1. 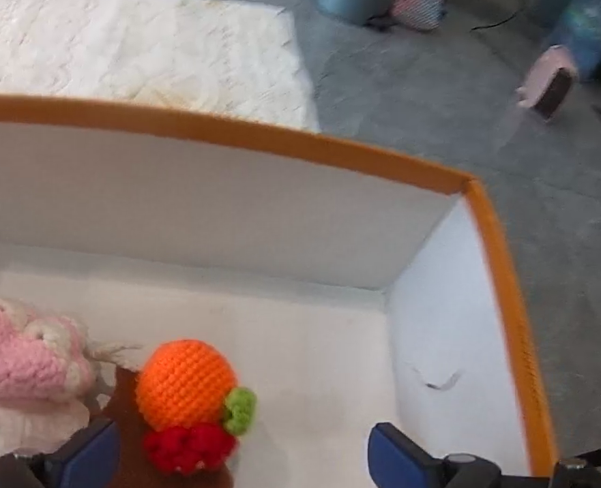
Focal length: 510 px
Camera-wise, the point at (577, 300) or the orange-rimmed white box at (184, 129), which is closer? The orange-rimmed white box at (184, 129) is in front.
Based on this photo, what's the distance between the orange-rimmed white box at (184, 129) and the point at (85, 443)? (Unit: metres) Best guess: 0.148 meters.
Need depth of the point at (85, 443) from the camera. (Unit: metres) I'd say 0.097 meters.
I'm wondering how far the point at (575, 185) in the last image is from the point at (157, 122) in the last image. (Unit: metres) Roughly 1.506 meters.
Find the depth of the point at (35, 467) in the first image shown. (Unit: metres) Depth: 0.080 meters.
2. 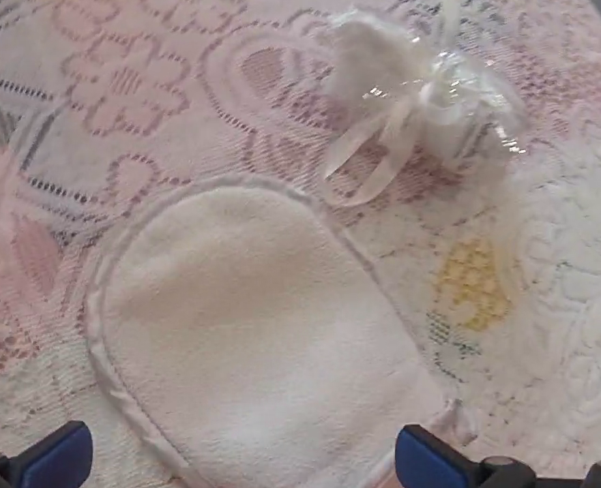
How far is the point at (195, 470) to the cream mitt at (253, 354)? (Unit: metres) I'd say 0.053 meters.
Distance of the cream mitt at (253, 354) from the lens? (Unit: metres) That's 0.205 meters.
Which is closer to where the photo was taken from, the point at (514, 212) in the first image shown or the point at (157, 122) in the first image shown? Going with the point at (157, 122) in the first image shown.
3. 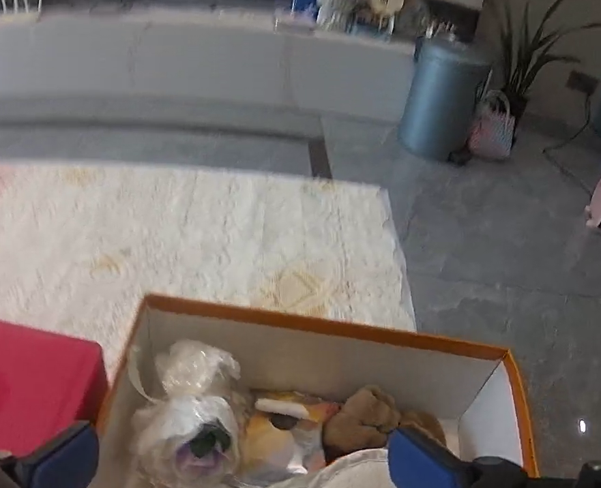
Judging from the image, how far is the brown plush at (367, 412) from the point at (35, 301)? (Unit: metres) Estimated: 0.353 meters.
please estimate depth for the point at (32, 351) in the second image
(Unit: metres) It's roughly 0.184 meters from the lens.
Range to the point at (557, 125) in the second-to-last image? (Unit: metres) The camera is 0.319 meters from the point at (557, 125) in the second-to-last image.
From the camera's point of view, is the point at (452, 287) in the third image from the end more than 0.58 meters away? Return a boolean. false
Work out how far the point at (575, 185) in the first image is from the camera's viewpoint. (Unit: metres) Around 1.404 meters.
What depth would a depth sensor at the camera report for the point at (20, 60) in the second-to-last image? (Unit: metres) 0.218 meters or so.
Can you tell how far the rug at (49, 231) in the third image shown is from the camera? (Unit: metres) Maybe 0.566 meters.
